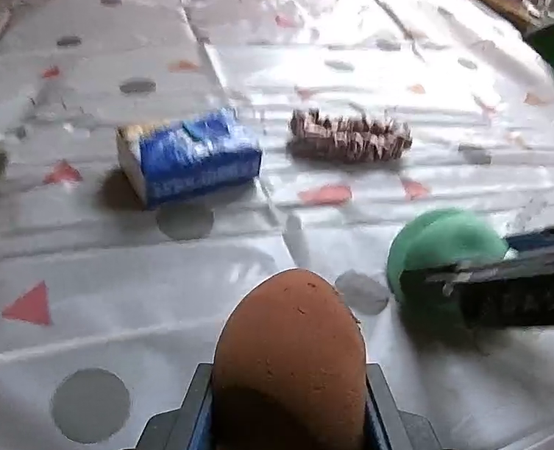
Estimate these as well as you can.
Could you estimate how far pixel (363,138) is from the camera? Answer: That's 30.5 cm.
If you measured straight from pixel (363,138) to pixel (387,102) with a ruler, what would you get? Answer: 10.2 cm or so.
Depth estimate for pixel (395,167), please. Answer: The camera is 31.3 cm from pixel (395,167).
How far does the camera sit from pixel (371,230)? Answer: Looks like 25.6 cm.
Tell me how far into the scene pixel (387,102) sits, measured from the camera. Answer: Pixel (387,102) sits about 38.5 cm away.
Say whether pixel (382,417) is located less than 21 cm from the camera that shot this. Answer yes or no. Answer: yes
